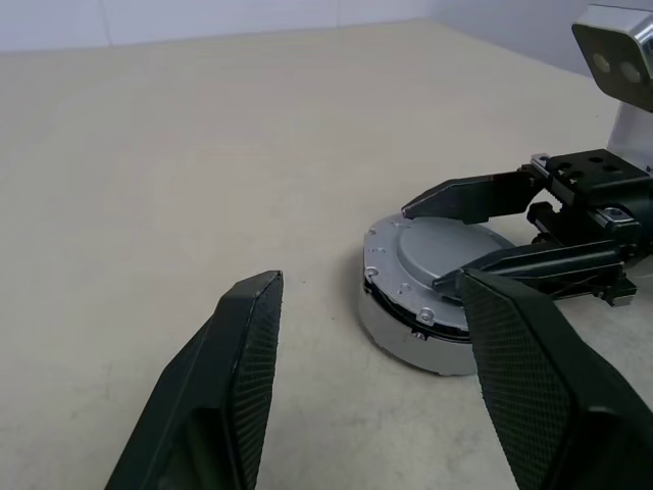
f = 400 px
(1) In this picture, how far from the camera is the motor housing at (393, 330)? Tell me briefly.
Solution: Maybe 17.6 centimeters.
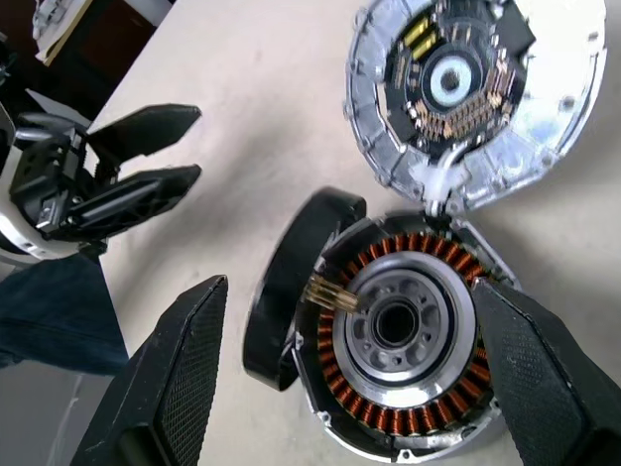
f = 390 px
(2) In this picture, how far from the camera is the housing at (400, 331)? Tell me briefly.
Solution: Maybe 14.0 centimeters.
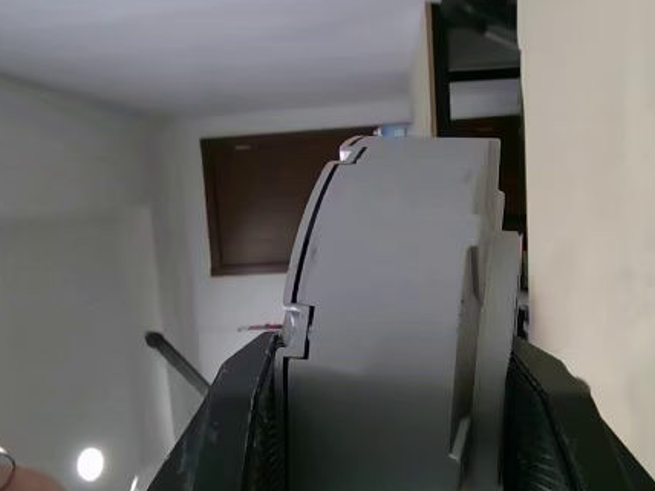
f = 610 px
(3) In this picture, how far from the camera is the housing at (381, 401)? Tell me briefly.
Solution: Maybe 7.9 centimeters.
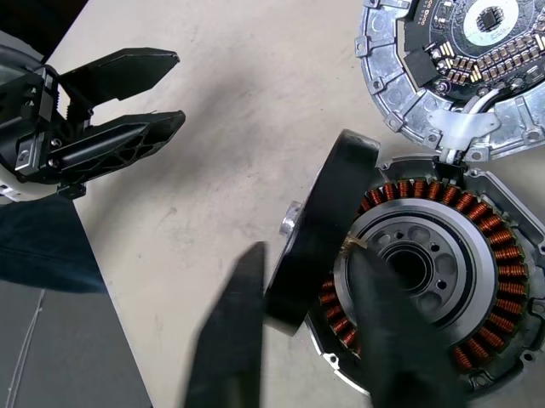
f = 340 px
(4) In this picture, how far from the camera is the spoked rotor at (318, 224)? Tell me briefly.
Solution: Maybe 8.6 centimeters.
